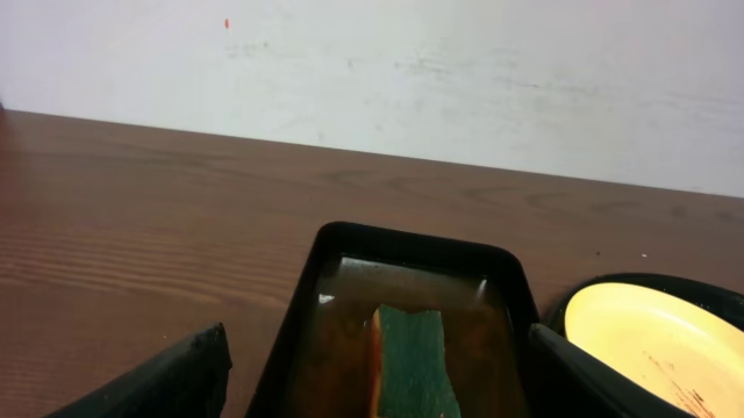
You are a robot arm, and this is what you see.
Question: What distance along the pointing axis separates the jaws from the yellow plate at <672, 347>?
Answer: 166 mm

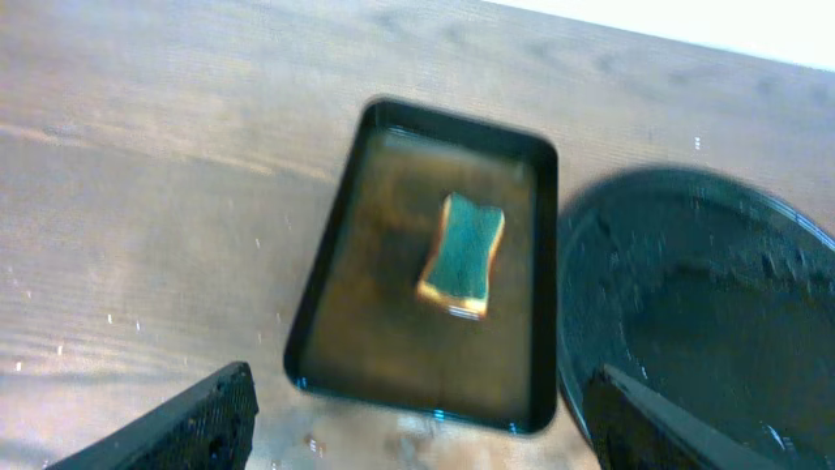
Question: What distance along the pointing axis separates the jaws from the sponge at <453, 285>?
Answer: 204 mm

